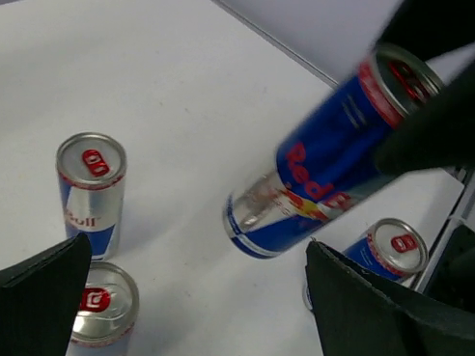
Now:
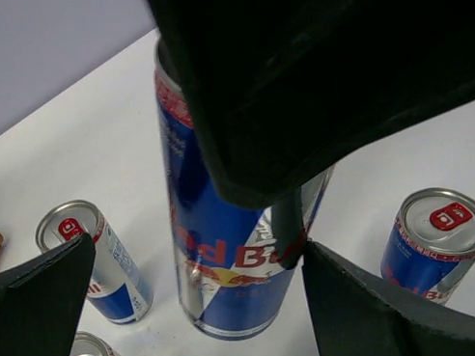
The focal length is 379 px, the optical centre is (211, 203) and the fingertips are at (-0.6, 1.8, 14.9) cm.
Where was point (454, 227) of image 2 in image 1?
[404, 251]
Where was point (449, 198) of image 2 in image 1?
[406, 231]
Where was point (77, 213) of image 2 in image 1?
[104, 148]
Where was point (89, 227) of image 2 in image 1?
[113, 166]
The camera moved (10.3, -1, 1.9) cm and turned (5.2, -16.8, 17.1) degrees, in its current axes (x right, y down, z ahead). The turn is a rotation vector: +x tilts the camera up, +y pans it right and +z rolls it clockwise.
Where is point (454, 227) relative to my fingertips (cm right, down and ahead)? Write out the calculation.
Same point in image 1: (404, 251)
Lens distortion: small
Corrected for the turn = (404, 251) rotated by (-5.2, 16.8, -17.1) degrees = (590, 208)
Shift in x = 590 - 454 = 136 px
Pixels from centre = 590 - 211 = 379 px
Depth = (focal length · move right - pixels from centre · move ahead) / shift = (379 · 10.3 - 379 · 1.9) / 136 = (3903.7 - 720.1) / 136 = 3183.6 / 136 = 23.4 cm
Right of the camera = (x - centre x) · depth / focal length = (454 - 211) · 23.4 / 379 = 15.0 cm
Down from the camera = (y - centre y) · depth / focal length = (227 - 203) · 23.4 / 379 = 1.5 cm
Offset = (right, down, depth) - fingertips = (15.0, 1.5, 23.4) - (-0.6, 1.8, 14.9) = (15.6, -0.3, 8.5) cm
Between the fingers? no
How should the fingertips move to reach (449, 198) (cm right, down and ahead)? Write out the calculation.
Same point in image 1: (406, 231)
Lens distortion: small
Corrected for the turn = (406, 231) rotated by (-5.2, 16.8, -17.1) degrees = (582, 184)
Shift in x = 582 - 449 = 133 px
Pixels from centre = 582 - 211 = 371 px
Depth = (focal length · move right - pixels from centre · move ahead) / shift = (379 · 10.3 - 371 · 1.9) / 133 = (3903.7 - 704.9) / 133 = 3198.8 / 133 = 24.1 cm
Right of the camera ≈ 15.3 cm
Down from the camera ≈ -0.3 cm
Offset = (right, down, depth) - fingertips = (15.3, -0.3, 24.1) - (-0.6, 1.8, 14.9) = (15.9, -2.1, 9.2) cm
Between the fingers? no
